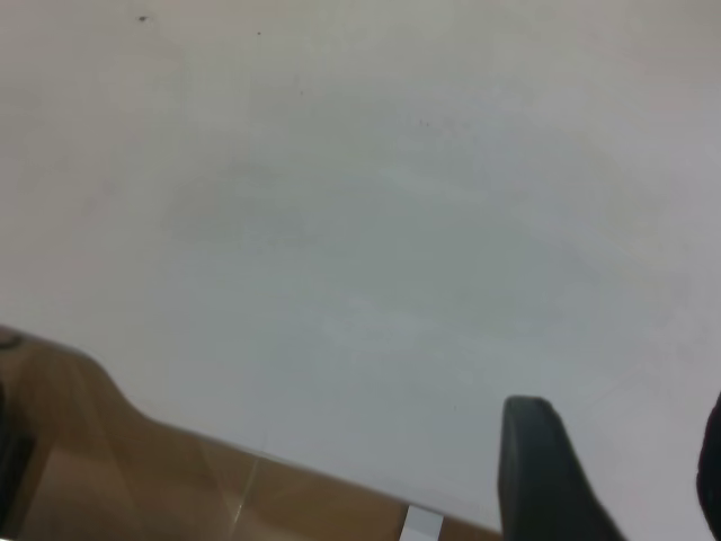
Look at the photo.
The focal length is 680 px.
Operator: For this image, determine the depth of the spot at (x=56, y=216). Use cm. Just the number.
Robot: 44.5
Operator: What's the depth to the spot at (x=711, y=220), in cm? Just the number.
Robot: 46.9
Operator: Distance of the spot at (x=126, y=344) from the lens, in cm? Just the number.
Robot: 41.7
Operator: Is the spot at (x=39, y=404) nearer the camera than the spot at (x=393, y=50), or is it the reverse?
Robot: spot at (x=393, y=50)
